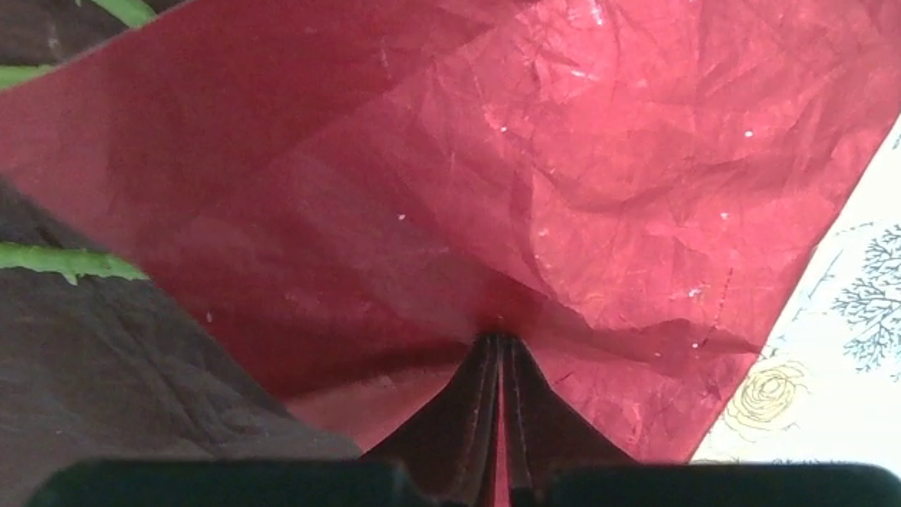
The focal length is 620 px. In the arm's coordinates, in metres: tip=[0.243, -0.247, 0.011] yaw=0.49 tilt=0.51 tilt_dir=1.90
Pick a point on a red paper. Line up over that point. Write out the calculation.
Red paper: at (524, 128)
Where the gripper would land: (502, 340)
Error right in the image ~ 0.004 m
Error up in the image ~ 0.051 m
Image right, in the arm's axes = (cos(yaw), sin(yaw)) = (cos(0.49), sin(0.49)) = (0.882, 0.471)
Image up, in the arm's axes = (-sin(yaw), cos(yaw)) = (-0.471, 0.882)
Move = error right * image right + error up * image up = 0.004 * (0.882, 0.471) + 0.051 * (-0.471, 0.882) = (-0.020, 0.047) m
New position = tip + move = (0.243, -0.247) + (-0.020, 0.047) = (0.223, -0.200) m
Length of the move = sqrt((-0.020)**2 + 0.047**2) = 0.051 m
Already lined up (within 0.02 m)? 0.051 >= 0.02, so no
